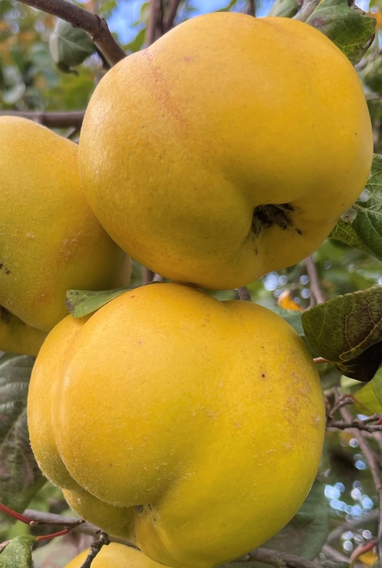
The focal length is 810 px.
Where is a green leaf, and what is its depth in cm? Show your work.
Location: (89, 300)
Edges: (67, 306), (129, 288)
Apparent size = √((129 − 67)² + (306 − 288)²) = 65 px
Actual size ≈ 2.1 cm
Distance = focal length × actual size ÷ apparent size = 810 × 2.1 ÷ 65 = 26.2 cm
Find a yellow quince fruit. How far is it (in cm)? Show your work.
Location: (226, 149)
Edges: (94, 210), (360, 85)
Apparent size = √((360 − 94)² + (210 − 85)²) = 294 px
Actual size ≈ 8.5 cm
Distance = focal length × actual size ÷ apparent size = 810 × 8.5 ÷ 294 = 23.4 cm
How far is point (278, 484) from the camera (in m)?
0.235
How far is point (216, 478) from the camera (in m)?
0.230
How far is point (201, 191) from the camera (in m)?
0.232
